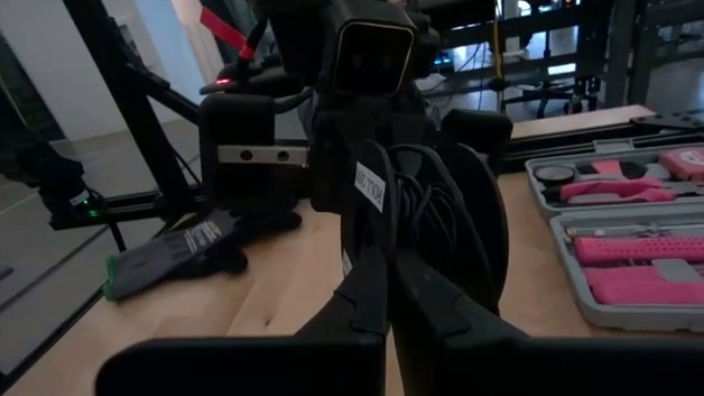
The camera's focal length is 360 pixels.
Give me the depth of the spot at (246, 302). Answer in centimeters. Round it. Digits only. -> 37
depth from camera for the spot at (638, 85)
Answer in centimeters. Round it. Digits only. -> 196
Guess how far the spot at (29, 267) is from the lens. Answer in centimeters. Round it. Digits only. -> 233
